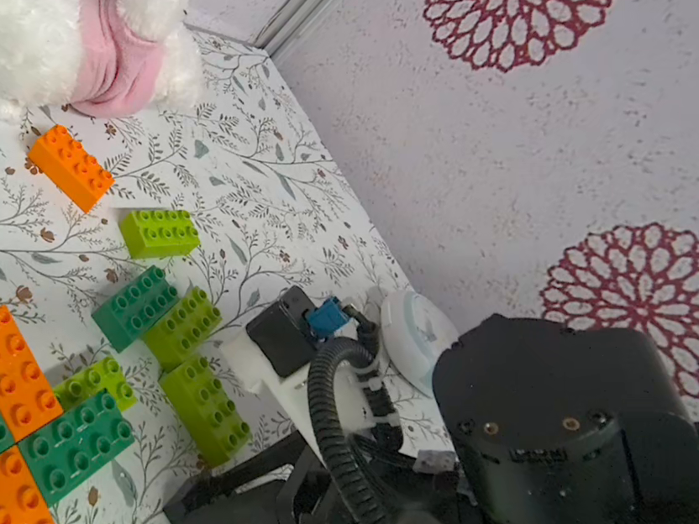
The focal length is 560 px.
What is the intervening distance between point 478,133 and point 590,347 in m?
0.583

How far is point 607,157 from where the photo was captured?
0.752m

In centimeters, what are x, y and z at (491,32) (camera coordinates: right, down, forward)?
(15.8, -26.3, 77.9)

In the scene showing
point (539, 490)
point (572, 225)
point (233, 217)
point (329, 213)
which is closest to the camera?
point (539, 490)

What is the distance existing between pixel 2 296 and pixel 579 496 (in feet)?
0.952

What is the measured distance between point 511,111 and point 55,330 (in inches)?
24.36

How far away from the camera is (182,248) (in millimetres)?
450

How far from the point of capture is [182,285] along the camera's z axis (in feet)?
1.462

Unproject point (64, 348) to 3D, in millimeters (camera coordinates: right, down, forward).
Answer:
(-175, 54, 327)

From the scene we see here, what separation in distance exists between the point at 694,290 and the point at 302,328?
0.562 metres

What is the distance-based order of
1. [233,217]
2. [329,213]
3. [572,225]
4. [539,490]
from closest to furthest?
[539,490] < [233,217] < [329,213] < [572,225]

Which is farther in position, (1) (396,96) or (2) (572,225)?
(1) (396,96)

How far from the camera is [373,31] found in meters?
0.832

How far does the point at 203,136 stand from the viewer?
588mm

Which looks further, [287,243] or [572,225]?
[572,225]

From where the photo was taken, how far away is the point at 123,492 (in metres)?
0.317

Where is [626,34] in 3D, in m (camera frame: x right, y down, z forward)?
(0.269, -0.227, 0.727)

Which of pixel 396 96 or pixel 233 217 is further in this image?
pixel 396 96

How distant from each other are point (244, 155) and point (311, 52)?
30.2 centimetres

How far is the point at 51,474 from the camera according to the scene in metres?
0.250

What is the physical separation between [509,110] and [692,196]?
185mm

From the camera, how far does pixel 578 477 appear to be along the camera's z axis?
22.1 cm

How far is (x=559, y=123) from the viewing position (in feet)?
2.511
